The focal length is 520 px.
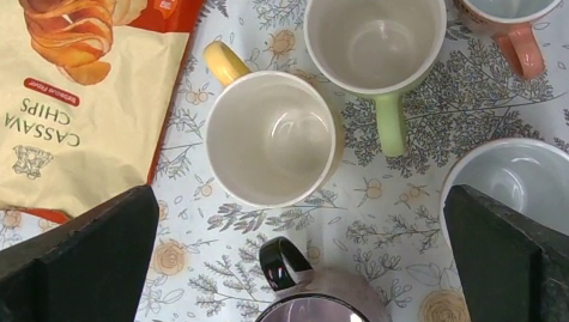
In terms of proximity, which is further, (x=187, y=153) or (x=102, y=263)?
(x=187, y=153)

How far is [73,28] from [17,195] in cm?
14.5

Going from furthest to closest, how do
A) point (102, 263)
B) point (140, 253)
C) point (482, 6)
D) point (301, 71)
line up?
point (301, 71) → point (482, 6) → point (140, 253) → point (102, 263)

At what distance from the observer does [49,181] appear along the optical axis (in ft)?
1.413

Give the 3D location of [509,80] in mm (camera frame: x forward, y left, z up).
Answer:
(366, -163, 58)

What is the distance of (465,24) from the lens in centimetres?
35.0

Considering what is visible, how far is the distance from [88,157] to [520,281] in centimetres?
39.4

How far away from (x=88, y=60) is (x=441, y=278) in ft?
1.052

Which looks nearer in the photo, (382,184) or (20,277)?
(20,277)

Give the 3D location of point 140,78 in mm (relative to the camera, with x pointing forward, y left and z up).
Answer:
(409, 113, 66)

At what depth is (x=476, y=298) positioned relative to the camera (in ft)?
0.414

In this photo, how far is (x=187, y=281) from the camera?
42.7 cm

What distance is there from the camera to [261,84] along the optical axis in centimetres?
31.9

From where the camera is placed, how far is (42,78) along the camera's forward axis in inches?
16.75

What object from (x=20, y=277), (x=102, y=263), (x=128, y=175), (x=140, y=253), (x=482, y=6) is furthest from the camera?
(x=128, y=175)

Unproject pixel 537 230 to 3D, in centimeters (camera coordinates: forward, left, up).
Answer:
(10.3, -5.1, -1.4)

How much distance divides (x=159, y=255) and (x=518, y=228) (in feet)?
1.200

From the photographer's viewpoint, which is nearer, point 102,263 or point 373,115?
point 102,263

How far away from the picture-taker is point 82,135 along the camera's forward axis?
1.412ft

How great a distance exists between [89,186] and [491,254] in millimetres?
373

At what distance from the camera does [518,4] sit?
358 mm

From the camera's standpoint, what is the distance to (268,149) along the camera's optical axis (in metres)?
0.404

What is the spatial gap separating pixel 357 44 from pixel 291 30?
0.179 feet
